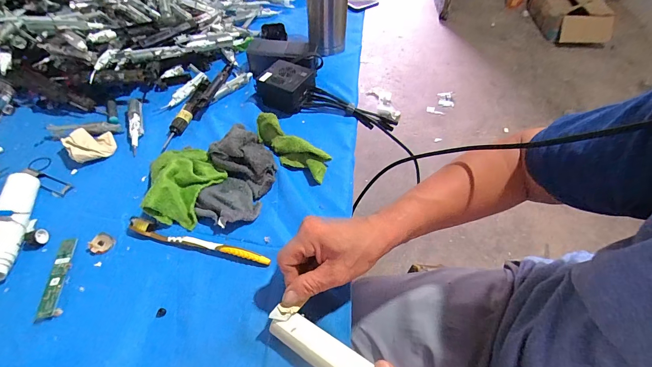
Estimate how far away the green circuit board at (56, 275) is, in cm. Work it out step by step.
Edges: (69, 238), (44, 320)
Actual size ≈ 9.8 cm
Size in pixels = √((69 - 44)² + (320 - 238)²) = 86 px
Focal length ≈ 310 px
Depth = focal length × actual size / size in pixels = 310 × 9.8 / 86 = 35.3 cm
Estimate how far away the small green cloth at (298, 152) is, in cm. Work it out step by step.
Edges: (256, 122), (325, 173)
Actual size ≈ 12.7 cm
Size in pixels = √((325 - 256)² + (173 - 122)²) = 86 px
Depth = focal length × actual size / size in pixels = 310 × 12.7 / 86 = 45.8 cm
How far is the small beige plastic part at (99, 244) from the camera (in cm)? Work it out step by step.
Edges: (91, 253), (110, 235)
Actual size ≈ 3.2 cm
Size in pixels = √((110 - 91)² + (253 - 235)²) = 26 px
Depth = focal length × actual size / size in pixels = 310 × 3.2 / 26 = 38.2 cm
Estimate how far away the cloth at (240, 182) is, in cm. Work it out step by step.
Edges: (255, 133), (216, 223)
Actual size ≈ 13.6 cm
Size in pixels = √((255 - 216)² + (223 - 133)²) = 98 px
Depth = focal length × actual size / size in pixels = 310 × 13.6 / 98 = 43.0 cm
